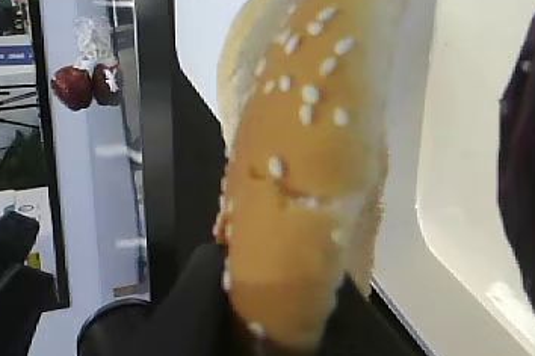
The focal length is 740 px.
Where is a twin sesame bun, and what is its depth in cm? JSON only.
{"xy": [307, 56], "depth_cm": 9.5}
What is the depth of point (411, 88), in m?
0.283
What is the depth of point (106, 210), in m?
1.729
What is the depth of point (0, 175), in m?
5.175
